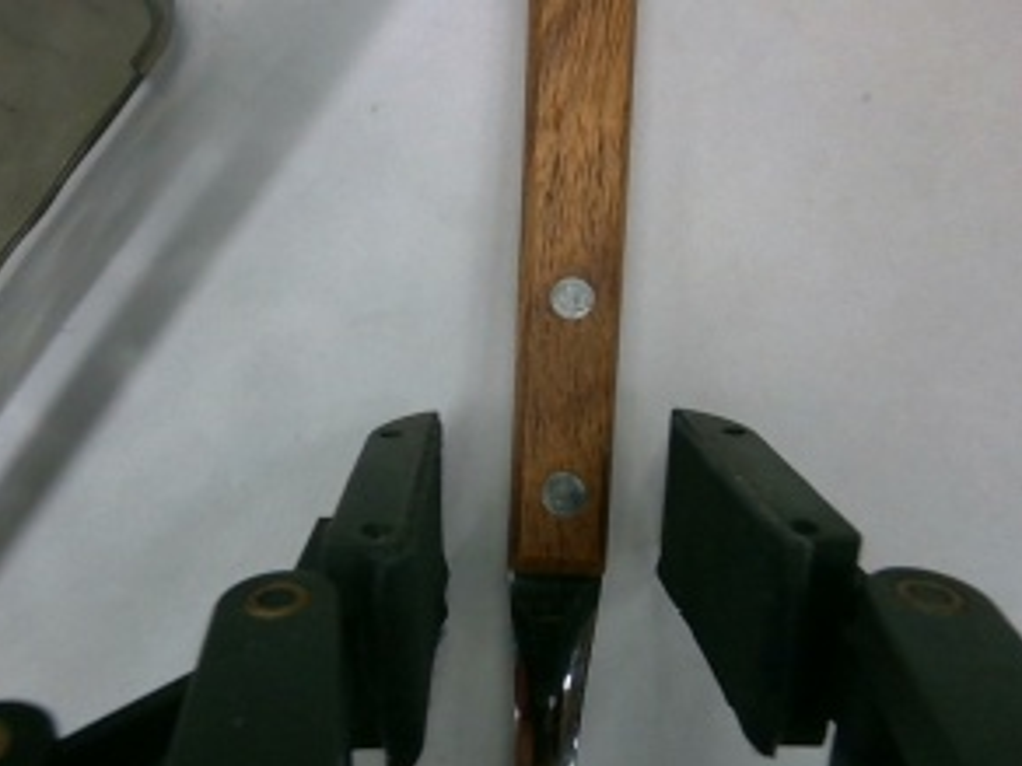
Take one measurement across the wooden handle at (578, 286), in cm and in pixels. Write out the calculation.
Physical size ≈ 1.4 cm
Edges: (519, 284), (616, 288)
Size in pixels = √((616 − 519)² + (288 − 284)²) = 97 px
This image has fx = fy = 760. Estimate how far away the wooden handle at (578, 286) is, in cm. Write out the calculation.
Depth = focal length × physical size ÷ size in pixels = 760 × 1.4 ÷ 97 = 11.0 cm
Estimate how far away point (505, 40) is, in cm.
11.9
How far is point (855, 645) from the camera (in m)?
0.07
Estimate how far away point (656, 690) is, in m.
0.11
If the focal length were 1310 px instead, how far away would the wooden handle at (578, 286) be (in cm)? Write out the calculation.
Depth = focal length × physical size ÷ size in pixels = 1310 × 1.4 ÷ 97 = 18.9 cm
